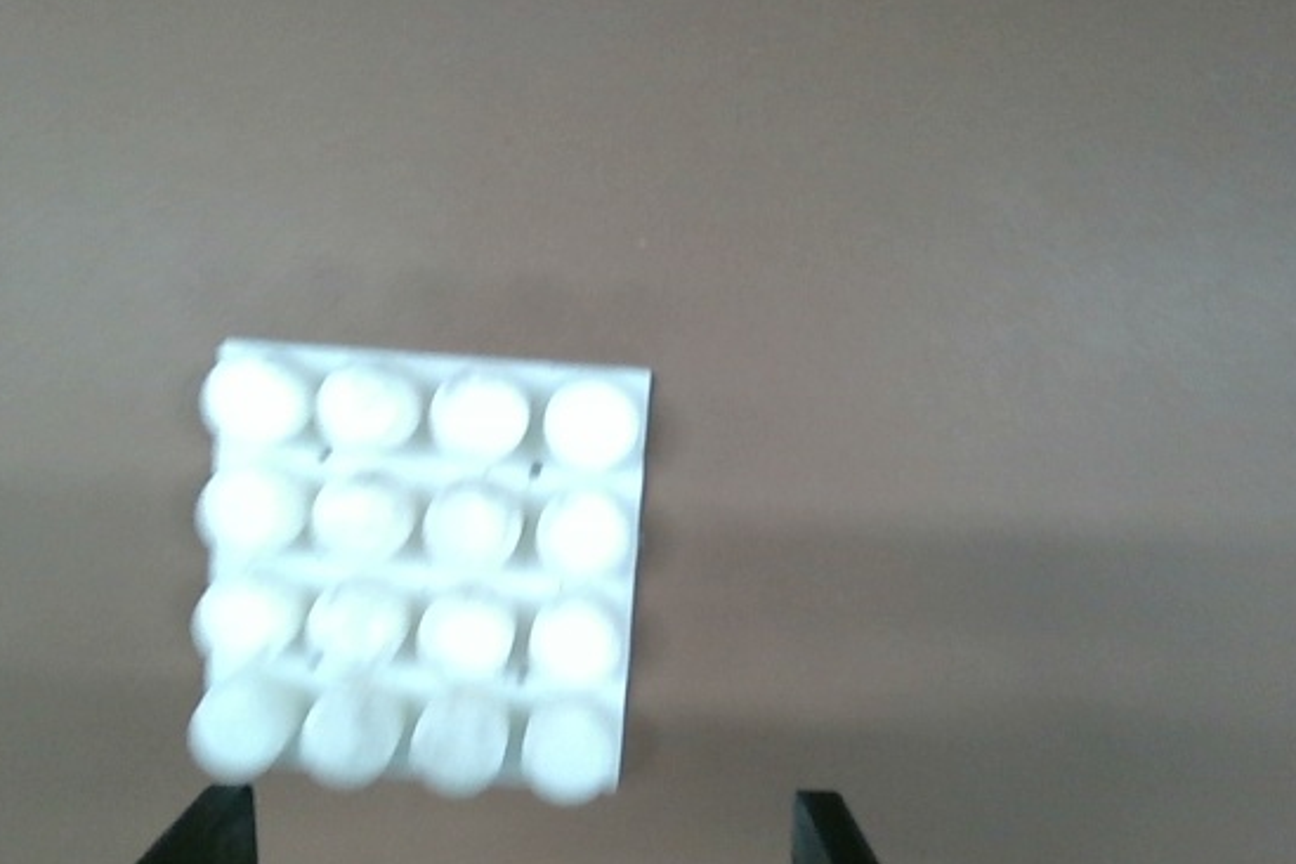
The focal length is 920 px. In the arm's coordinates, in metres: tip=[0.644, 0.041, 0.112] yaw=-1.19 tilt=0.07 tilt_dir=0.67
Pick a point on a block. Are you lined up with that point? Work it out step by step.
Block: pixel (416, 520)
Going straight down, the gripper lands at: (562, 656)
Error right in the picture ≈ -0.044 m
Error up in the picture ≈ 0.041 m
Picture right, in the arm's axes = (cos(yaw), sin(yaw)) = (cos(-1.19), sin(-1.19)) = (0.372, -0.928)
Picture up, in the arm's axes = (-sin(yaw), cos(yaw)) = (0.928, 0.372)
Move = error right × picture right + error up × picture up = -0.044 × (0.372, -0.928) + 0.041 × (0.928, 0.372) = (0.022, 0.056) m
Goal = tip + move = (0.644, 0.041) + (0.022, 0.056) = (0.666, 0.097) m
Length of the move = √(0.022² + 0.056²) = 0.060 m
Lined up (within 0.02 m)? 0.060 ≥ 0.02, so no
